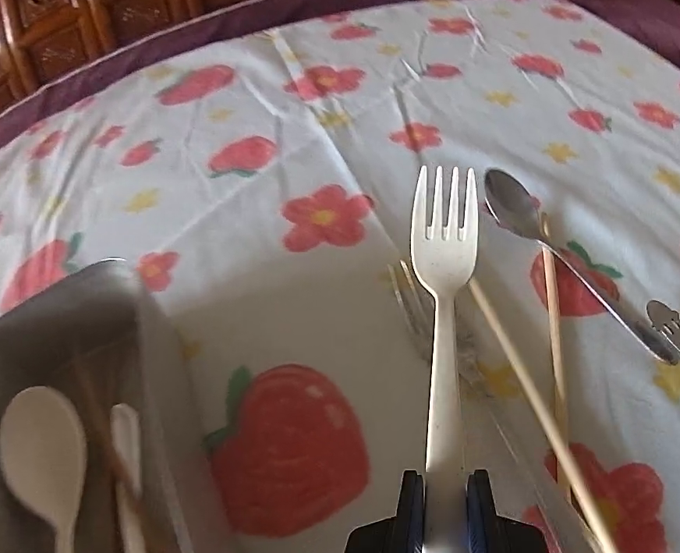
> Measure the white spoon @ 41,451 to the white cloth @ 603,93, straight line.
476 mm
> The small metal spoon @ 514,206 nearer to the lens than the white cloth @ 603,93? Return a boolean.
True
> The surface at 167,91 is how far from the small metal spoon @ 514,206?
371 mm
